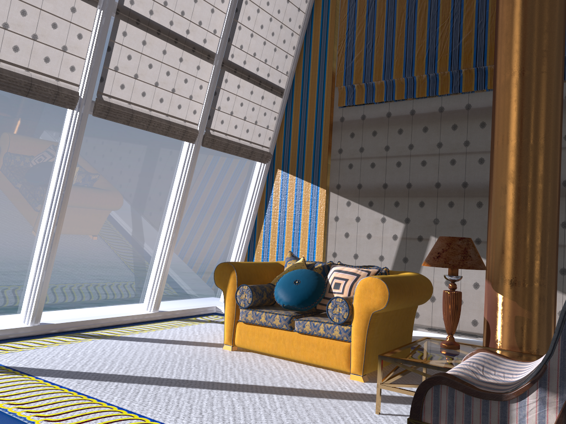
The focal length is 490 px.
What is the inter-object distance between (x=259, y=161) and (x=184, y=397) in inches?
166

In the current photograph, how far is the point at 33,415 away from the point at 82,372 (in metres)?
0.87

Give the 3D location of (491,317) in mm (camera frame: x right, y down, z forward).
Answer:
(1485, 752, 3684)

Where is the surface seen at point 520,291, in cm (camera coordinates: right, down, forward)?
(163, 54, 353)

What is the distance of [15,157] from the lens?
2393cm

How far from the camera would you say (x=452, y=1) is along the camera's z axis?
566cm

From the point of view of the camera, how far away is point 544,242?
3.53 metres

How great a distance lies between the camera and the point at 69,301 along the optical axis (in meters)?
26.3

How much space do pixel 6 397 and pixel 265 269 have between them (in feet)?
8.29

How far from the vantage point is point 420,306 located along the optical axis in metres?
5.75

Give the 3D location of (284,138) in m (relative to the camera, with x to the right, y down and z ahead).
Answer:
(-0.12, -1.12, 6.98)

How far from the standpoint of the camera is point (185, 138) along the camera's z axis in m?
5.69

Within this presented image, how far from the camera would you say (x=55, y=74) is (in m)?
4.33

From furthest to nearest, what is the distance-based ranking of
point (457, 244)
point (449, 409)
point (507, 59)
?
point (507, 59) → point (457, 244) → point (449, 409)

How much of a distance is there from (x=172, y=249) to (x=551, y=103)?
4305 millimetres

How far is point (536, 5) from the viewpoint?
11.9 ft

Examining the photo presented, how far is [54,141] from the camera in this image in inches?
993

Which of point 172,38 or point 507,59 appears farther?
point 172,38

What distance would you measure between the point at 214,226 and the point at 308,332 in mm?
27861

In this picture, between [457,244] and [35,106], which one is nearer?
[457,244]

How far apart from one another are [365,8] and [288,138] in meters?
1.97

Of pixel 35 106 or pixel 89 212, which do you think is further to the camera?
pixel 89 212

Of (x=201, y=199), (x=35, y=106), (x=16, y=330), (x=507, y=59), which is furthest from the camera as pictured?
(x=201, y=199)
